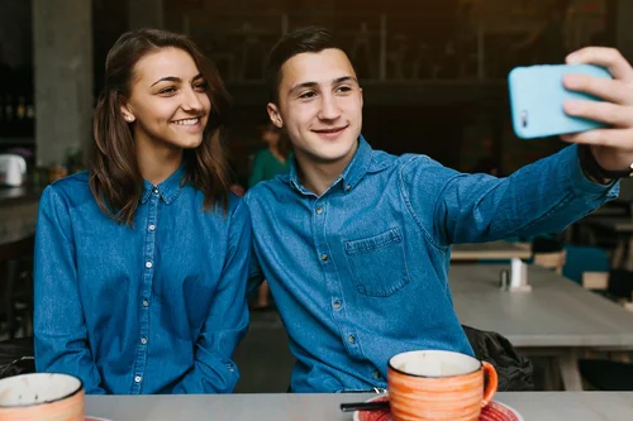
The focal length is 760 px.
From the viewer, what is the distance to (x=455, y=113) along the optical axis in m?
14.1

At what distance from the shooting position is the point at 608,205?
10.2m

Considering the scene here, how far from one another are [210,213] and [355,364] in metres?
0.47

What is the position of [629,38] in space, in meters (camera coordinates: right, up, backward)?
(4.81, 2.64, -11.67)

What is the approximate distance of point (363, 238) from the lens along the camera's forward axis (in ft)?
5.49

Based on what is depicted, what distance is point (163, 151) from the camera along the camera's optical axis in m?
1.84

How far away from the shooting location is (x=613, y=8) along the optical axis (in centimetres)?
1169

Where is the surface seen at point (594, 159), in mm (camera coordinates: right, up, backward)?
(427, 78, -1172)

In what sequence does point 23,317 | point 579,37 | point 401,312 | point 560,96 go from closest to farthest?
point 560,96, point 401,312, point 23,317, point 579,37

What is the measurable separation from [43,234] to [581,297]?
2.25 m

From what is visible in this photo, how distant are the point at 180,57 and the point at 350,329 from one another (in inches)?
28.9

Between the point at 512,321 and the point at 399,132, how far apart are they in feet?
38.4

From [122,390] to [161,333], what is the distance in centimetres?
15

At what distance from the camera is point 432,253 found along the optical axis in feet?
5.54

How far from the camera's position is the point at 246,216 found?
180 centimetres

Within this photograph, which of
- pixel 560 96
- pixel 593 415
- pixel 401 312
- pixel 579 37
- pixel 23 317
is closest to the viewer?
pixel 560 96

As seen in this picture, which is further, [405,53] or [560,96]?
[405,53]

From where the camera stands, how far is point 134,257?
1685 millimetres

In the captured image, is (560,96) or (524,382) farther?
(524,382)

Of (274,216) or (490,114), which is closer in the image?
(274,216)

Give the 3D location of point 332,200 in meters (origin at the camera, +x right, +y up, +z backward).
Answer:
(0.04, 0.02, -1.73)

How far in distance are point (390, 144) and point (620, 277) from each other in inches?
416

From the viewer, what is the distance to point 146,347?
1664 mm
